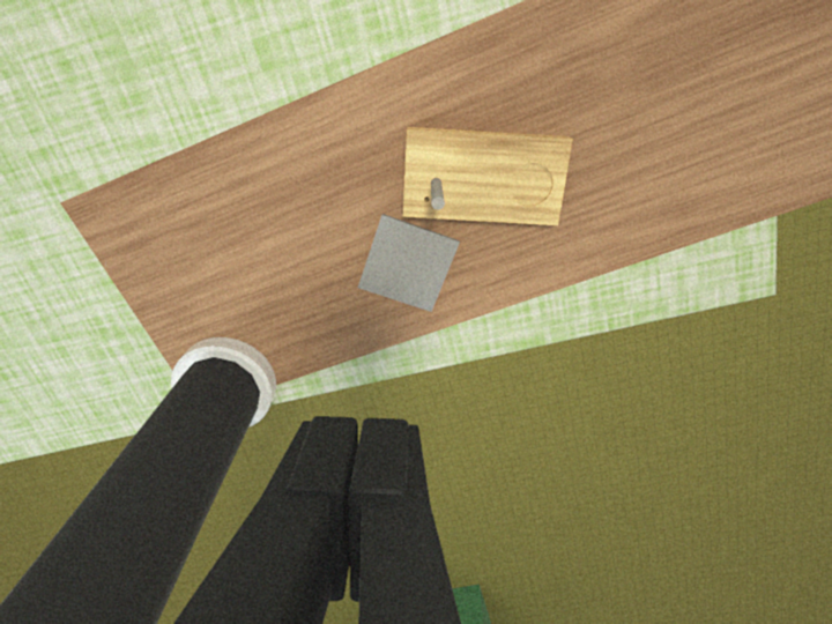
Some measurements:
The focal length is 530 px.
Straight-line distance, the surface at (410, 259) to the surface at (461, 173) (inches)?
3.2

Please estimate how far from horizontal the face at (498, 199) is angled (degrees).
0

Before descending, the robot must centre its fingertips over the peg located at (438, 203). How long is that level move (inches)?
0.9

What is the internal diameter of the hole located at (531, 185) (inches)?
1.3

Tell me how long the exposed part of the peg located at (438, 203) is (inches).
2.6

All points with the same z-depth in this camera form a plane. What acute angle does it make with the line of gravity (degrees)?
65

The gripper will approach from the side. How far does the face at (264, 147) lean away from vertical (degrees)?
90

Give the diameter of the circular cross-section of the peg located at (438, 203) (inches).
0.3

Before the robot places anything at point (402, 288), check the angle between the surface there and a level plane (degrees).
0

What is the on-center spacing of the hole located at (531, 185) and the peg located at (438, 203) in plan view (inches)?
2.8

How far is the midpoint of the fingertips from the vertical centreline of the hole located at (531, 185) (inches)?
3.7

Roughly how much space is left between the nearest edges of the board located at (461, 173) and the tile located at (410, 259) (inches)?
0.3

